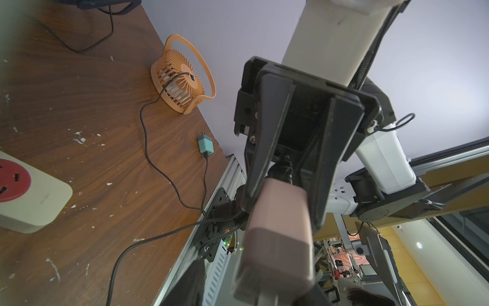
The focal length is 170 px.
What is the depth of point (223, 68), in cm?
56.6
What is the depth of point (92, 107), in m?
0.279
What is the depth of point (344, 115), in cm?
10.9
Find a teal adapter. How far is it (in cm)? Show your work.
Pixel: (206, 147)
Edge pixels: (203, 134), (208, 155)
Size in pixels = √((208 − 203)² + (155 − 134)²) = 22 px
Physical size ≈ 6.0 cm
Distance = focal length × physical size ÷ size in pixels = 170 × 6.0 ÷ 22 = 46.4 cm
